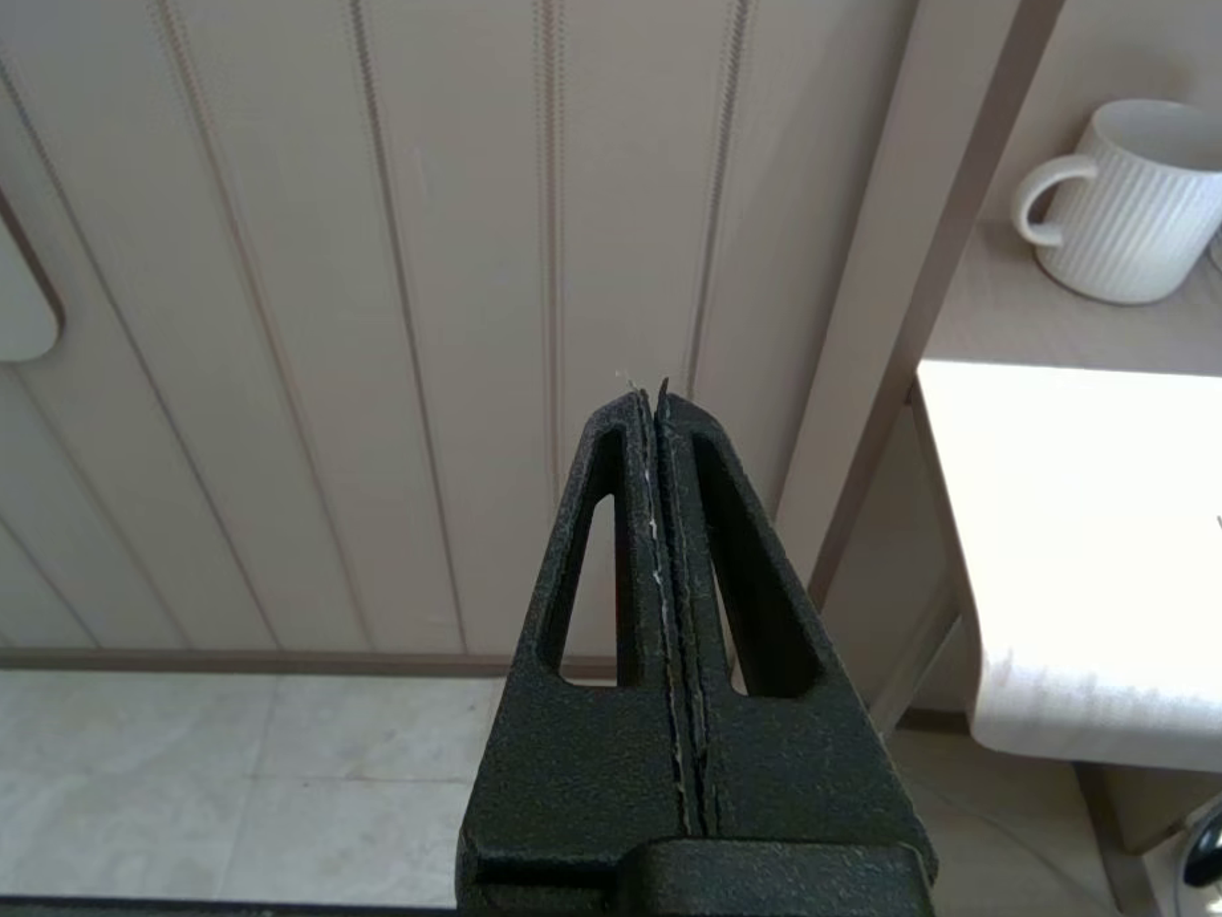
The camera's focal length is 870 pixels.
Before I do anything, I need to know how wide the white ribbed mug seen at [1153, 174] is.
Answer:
Edge to edge, the white ribbed mug seen at [1153, 174] spans 9.4 centimetres.
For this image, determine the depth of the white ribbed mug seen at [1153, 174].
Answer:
From the viewpoint of this photo, the white ribbed mug seen at [1153, 174] is 47.8 centimetres away.
